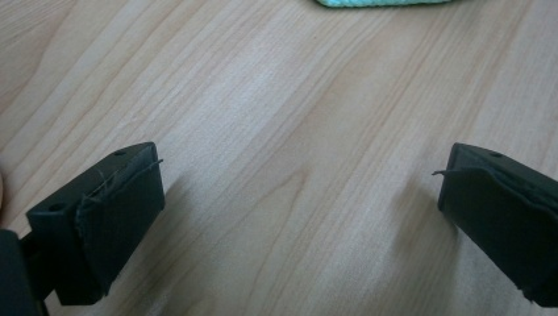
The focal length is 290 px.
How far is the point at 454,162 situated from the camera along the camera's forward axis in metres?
0.08

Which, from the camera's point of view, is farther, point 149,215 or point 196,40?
point 196,40

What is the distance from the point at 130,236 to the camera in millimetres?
72

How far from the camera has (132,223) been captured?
0.236ft

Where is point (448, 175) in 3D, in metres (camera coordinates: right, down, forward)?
(0.048, 0.005, 0.082)

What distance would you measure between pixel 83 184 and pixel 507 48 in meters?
0.17

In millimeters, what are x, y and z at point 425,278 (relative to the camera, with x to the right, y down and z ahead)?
(46, 38, 89)

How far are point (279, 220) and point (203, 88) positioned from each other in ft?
0.20

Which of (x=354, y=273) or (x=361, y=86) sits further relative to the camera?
(x=361, y=86)

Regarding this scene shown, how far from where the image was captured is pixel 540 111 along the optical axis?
112 mm

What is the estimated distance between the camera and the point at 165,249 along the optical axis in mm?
91

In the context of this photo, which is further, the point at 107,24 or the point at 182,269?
the point at 107,24

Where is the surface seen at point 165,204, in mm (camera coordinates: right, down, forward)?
(-39, 16, 96)

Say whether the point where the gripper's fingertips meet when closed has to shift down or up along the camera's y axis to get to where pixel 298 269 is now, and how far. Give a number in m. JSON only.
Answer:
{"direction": "down", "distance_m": 0.033}

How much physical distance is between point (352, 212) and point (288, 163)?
1.08 inches

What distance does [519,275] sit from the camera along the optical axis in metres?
0.06

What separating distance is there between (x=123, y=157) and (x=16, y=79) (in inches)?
3.31

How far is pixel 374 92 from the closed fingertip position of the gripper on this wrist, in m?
0.04

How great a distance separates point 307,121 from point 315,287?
58mm

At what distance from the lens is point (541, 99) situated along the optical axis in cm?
11.4

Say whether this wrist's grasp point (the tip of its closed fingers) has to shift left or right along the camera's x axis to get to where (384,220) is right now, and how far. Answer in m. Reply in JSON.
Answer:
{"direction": "right", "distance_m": 0.026}

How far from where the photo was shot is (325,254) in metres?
0.09

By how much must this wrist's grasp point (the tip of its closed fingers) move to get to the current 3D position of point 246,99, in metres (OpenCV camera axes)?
(-0.023, -0.025, 0.001)

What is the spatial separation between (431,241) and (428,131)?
0.04 m

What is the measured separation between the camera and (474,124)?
11.0 cm
